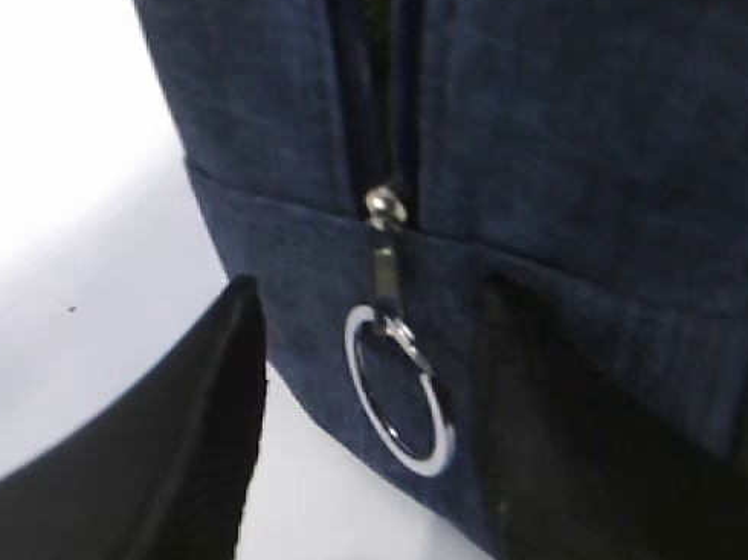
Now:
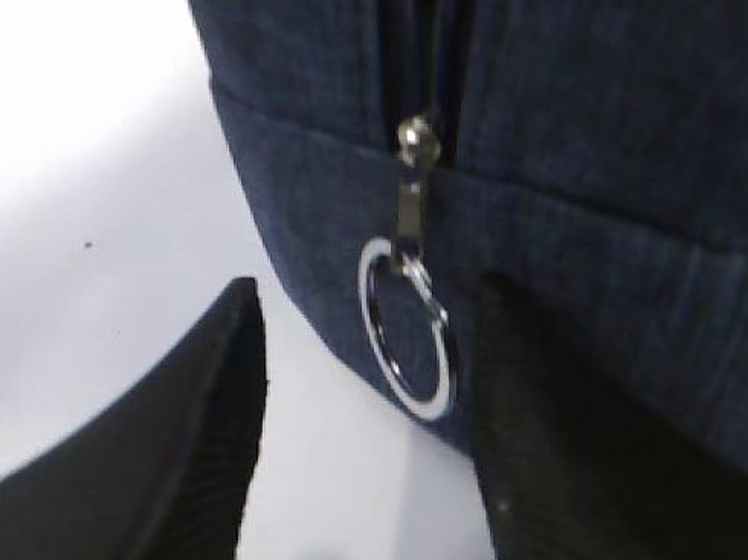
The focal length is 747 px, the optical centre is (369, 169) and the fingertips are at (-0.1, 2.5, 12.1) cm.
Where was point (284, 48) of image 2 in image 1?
[256, 129]
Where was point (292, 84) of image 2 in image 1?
[264, 162]
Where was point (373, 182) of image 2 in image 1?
[346, 248]
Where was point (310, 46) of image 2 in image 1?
[280, 127]
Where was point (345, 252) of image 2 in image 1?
[320, 315]
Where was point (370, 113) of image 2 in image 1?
[339, 185]
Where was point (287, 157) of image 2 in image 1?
[263, 230]
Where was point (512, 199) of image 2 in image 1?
[472, 256]
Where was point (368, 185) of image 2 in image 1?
[342, 251]
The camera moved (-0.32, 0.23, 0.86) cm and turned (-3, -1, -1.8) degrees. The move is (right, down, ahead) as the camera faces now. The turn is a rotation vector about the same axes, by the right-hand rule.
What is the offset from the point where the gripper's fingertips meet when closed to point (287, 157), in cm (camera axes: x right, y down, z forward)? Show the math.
Same point in image 1: (263, 230)
Lens distortion: too large to triangulate
Depth ~ 12.6 cm
Right of the camera = (x - centre x) * depth / focal length = (287 - 369) * 12.6 / 747 = -1.4 cm
Down from the camera = (y - centre y) * depth / focal length = (157 - 169) * 12.6 / 747 = -0.2 cm
From the fingertips = (right, down, depth) - fingertips = (-1.4, -0.2, 12.6) - (-0.1, 2.5, 12.1) = (-1.3, -2.7, 0.5) cm
Would the fingertips close on that exact spot? no
